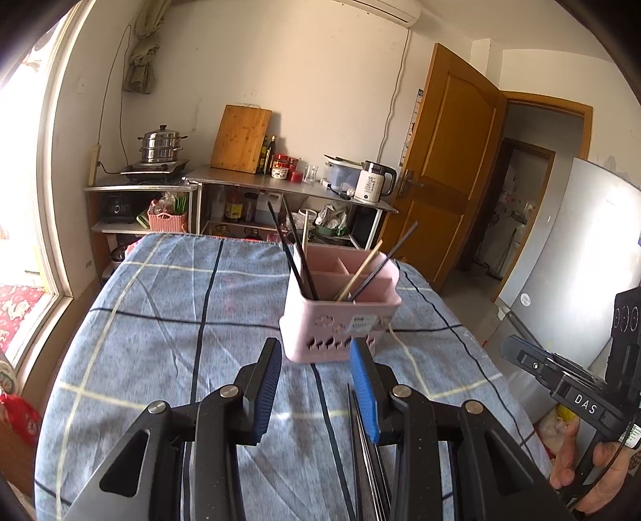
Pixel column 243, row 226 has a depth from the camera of 1.62m.
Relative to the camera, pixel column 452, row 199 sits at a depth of 1.53m.
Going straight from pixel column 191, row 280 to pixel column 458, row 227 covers 1.88m.
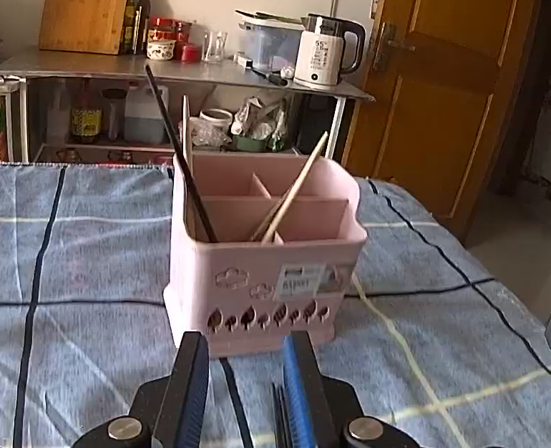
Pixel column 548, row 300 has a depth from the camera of 1.95m.
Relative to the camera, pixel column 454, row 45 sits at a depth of 1.54m.
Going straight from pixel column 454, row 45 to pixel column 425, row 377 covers 1.55m.
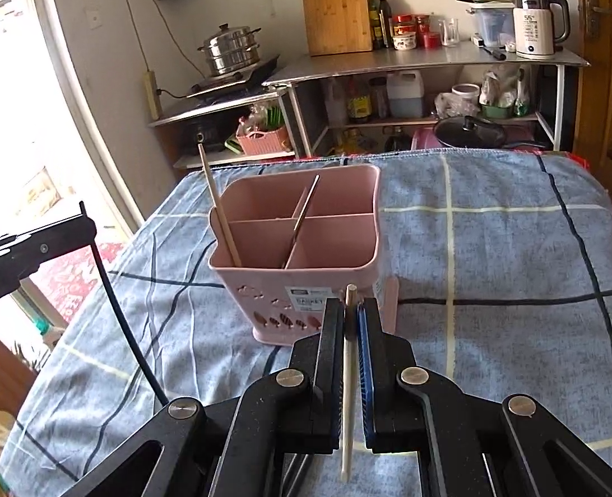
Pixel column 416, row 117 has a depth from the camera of 1.41m.
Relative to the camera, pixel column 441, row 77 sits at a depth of 1.36m.
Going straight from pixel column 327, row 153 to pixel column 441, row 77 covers 0.66m.
